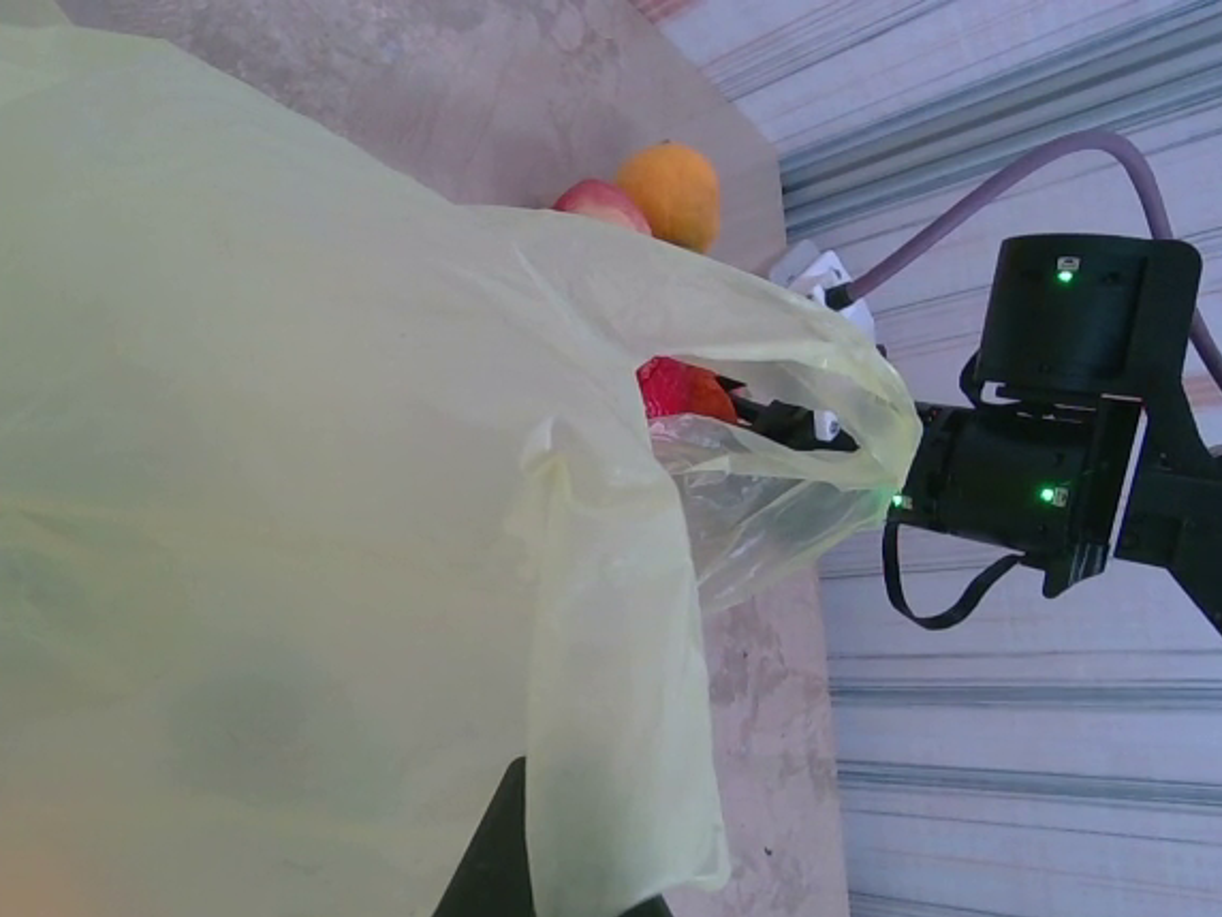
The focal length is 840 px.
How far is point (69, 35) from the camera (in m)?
0.247
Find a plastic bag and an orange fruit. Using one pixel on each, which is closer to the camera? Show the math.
Plastic bag: at (276, 524), depth ≈ 27.9 cm
Orange fruit: at (669, 180), depth ≈ 44.0 cm
Comparison: 27.9 < 44.0
Answer: plastic bag
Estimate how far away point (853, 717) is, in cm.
75.4
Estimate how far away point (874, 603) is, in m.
0.746
